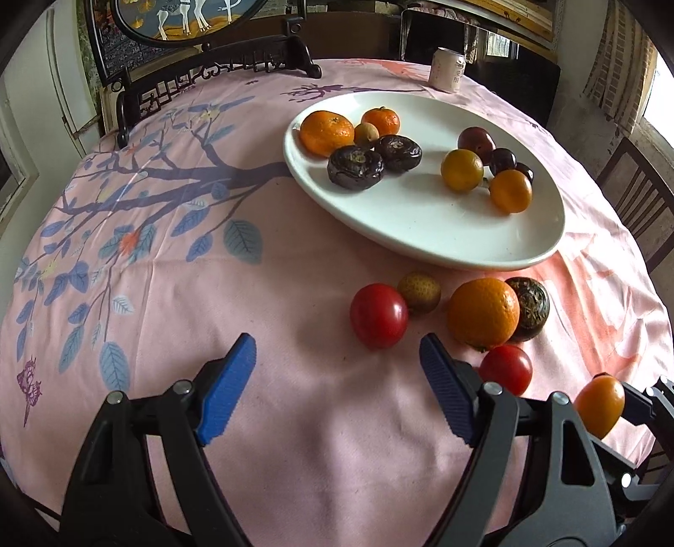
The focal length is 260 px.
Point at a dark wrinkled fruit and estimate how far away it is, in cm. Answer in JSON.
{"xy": [354, 168], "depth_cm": 17.2}
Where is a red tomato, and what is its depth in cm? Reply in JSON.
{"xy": [378, 306], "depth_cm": 11.8}
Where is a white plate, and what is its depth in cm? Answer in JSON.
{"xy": [410, 213], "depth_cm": 17.7}
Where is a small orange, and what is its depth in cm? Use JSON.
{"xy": [326, 131], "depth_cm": 18.3}
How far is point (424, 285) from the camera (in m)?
0.130
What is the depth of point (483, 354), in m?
0.126
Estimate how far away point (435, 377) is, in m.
0.096
